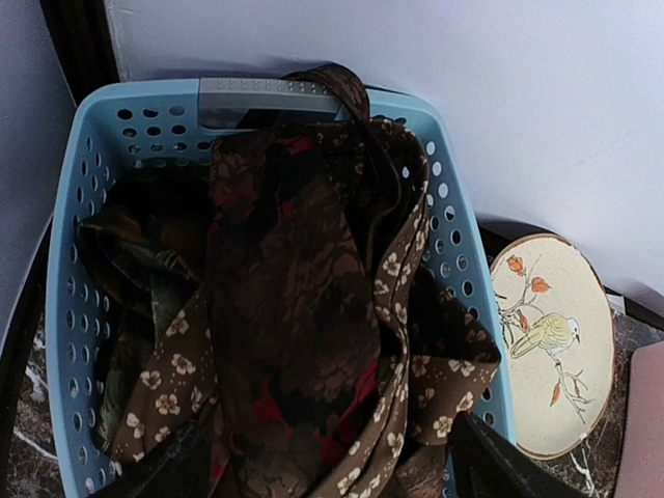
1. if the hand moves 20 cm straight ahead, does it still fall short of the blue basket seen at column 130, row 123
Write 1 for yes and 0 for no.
0
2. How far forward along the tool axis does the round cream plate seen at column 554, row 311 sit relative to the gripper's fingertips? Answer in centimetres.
17.1
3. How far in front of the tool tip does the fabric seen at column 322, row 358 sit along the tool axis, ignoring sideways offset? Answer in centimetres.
4.0
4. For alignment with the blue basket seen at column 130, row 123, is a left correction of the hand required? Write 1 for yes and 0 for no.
1
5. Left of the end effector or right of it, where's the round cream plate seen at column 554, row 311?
right
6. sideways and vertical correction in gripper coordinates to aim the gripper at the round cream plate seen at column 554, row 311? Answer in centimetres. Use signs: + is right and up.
(21.1, -7.8)
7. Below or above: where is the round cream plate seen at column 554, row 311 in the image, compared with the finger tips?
above
